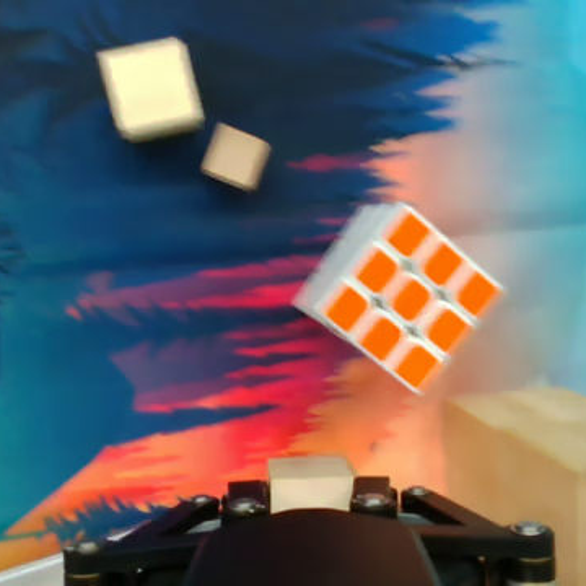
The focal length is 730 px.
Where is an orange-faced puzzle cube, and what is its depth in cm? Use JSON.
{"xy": [396, 292], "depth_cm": 28.5}
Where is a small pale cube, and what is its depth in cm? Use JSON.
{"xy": [147, 67], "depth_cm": 28.4}
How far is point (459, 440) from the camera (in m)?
0.334
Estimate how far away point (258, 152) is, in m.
0.306
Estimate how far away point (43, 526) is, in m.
0.322
